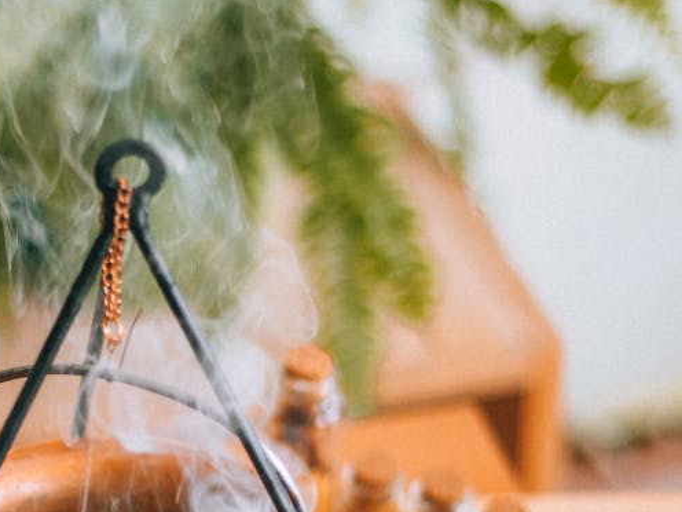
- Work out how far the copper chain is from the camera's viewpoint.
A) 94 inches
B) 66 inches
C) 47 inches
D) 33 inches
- D
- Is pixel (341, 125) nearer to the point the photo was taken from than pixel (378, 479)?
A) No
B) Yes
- A
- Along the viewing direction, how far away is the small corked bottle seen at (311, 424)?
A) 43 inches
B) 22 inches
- A
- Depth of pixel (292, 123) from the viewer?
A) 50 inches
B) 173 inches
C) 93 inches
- A
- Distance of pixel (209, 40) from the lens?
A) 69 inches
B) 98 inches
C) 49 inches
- C
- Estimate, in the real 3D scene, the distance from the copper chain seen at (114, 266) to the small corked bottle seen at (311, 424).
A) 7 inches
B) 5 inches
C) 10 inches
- C
